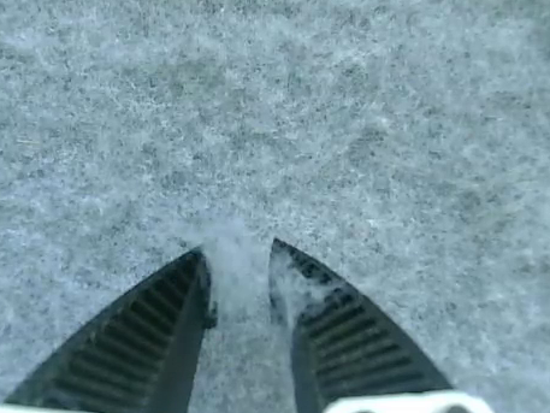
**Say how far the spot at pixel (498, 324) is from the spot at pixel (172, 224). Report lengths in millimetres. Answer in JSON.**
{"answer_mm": 83}

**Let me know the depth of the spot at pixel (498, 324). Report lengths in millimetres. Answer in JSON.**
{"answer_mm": 136}

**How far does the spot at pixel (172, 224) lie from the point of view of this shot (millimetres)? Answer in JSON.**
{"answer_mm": 137}

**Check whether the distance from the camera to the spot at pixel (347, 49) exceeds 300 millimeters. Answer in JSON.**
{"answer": false}

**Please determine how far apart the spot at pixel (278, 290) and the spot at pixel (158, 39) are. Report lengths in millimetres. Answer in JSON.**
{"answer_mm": 72}

